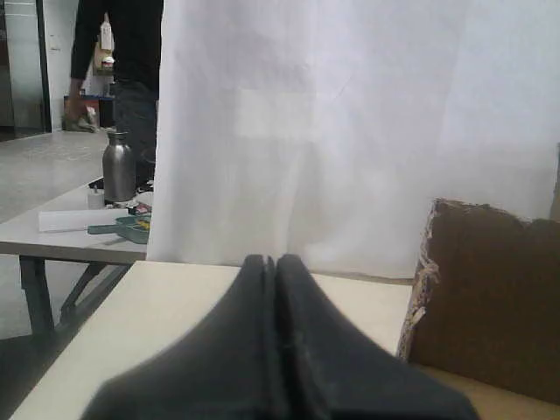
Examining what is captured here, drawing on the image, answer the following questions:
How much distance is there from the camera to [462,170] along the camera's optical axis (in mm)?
648

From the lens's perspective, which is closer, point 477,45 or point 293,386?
point 293,386

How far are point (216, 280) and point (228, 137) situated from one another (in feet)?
0.718

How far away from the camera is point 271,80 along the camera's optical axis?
0.622 m

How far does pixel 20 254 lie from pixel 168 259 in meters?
0.300

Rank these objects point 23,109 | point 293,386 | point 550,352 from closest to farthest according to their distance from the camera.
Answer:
point 293,386
point 550,352
point 23,109

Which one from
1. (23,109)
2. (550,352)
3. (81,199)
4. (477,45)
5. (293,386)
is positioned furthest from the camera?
(23,109)

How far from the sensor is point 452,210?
0.394 meters

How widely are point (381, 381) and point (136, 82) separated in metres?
1.513

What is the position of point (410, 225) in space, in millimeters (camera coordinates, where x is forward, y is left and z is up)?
(676, -207, -54)

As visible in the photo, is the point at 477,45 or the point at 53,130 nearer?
the point at 477,45

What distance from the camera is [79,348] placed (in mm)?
489

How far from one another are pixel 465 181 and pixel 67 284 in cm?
85.6

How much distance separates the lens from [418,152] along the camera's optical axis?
0.644 metres

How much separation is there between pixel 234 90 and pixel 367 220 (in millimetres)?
287

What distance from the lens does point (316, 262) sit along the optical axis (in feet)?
2.301

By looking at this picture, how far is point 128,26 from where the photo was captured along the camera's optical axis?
1399 mm

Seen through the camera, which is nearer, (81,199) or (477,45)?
(477,45)

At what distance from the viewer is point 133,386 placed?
55mm

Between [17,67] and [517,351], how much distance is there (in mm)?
5160

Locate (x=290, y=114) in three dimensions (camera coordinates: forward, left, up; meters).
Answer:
(0.636, -0.018, 0.113)

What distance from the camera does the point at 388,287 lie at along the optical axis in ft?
2.228

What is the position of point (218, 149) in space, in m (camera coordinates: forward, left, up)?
(0.655, 0.092, 0.063)
